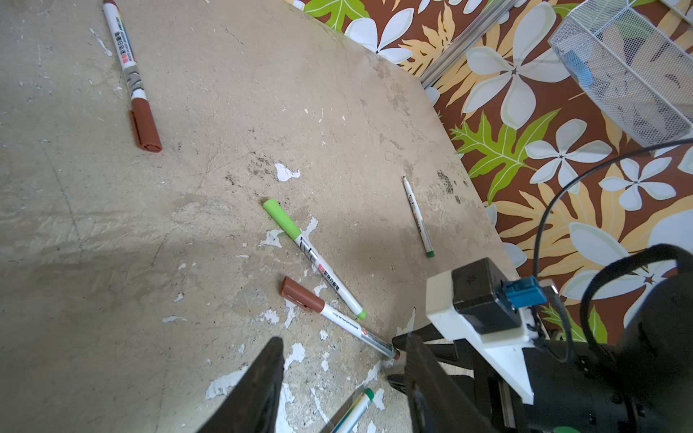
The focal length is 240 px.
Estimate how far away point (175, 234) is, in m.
0.18
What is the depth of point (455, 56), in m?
0.70
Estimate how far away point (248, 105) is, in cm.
26.8
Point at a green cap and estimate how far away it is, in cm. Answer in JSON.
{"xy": [270, 205], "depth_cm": 22.4}
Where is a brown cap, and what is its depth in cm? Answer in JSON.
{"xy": [294, 292], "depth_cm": 20.4}
